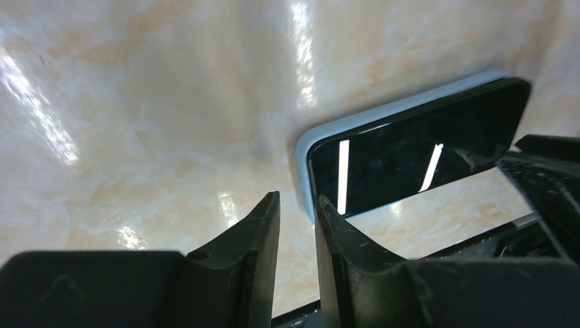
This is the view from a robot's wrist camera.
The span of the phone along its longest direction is 154 mm.
